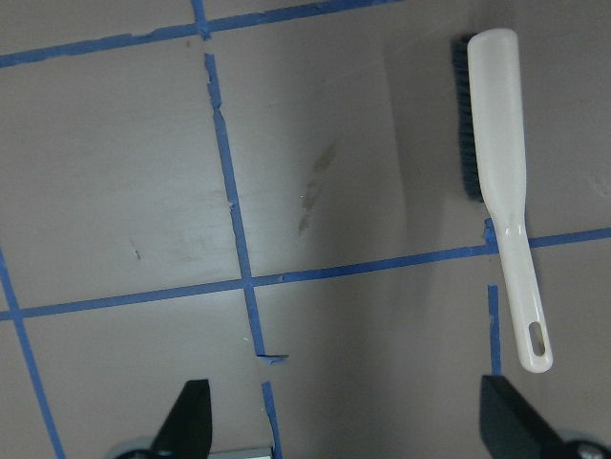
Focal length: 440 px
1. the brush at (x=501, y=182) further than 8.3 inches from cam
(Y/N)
Y
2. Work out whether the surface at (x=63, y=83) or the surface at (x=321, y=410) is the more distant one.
the surface at (x=321, y=410)
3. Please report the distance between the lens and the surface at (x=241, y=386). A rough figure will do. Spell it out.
nineteen inches
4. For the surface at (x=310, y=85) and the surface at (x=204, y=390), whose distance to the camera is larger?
the surface at (x=310, y=85)
